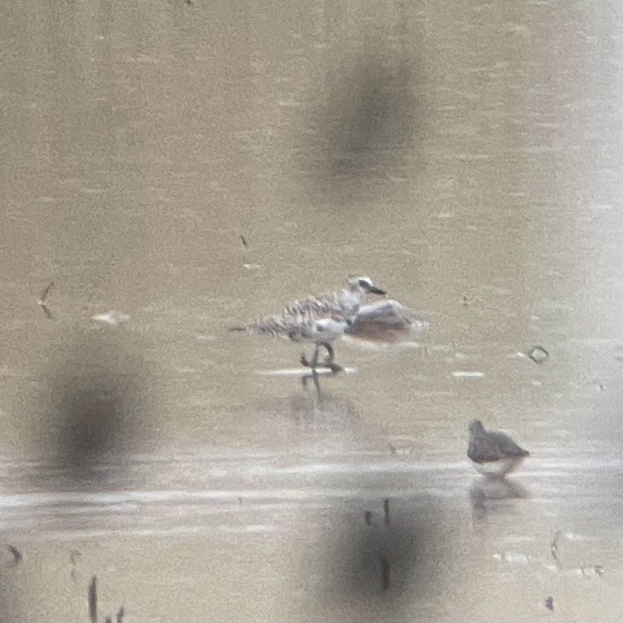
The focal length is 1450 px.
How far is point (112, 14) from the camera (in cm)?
245.6
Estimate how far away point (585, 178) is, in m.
2.448
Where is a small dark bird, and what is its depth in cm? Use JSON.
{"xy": [492, 451], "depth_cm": 242.1}
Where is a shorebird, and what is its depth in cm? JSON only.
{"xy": [317, 319], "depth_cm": 244.5}
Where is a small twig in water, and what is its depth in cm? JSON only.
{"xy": [555, 547], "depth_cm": 238.7}
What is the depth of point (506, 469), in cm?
241.5
